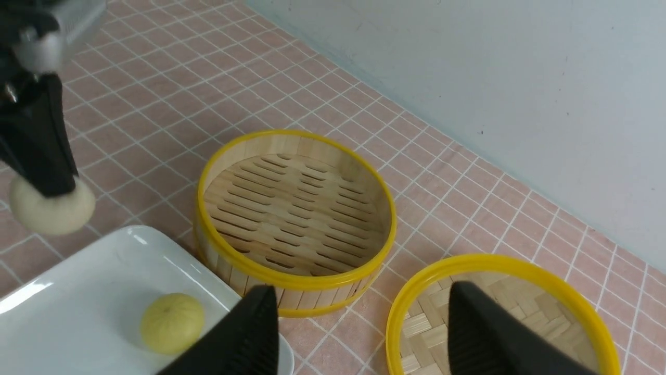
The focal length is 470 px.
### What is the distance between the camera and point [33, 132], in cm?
Approximately 30.4 cm.

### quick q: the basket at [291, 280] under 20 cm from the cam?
no

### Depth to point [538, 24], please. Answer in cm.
Looks like 62.5 cm.

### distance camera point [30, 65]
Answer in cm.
Roughly 28.4 cm from the viewpoint.

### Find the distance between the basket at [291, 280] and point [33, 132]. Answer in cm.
Just about 24.2 cm.

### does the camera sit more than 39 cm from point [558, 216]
yes

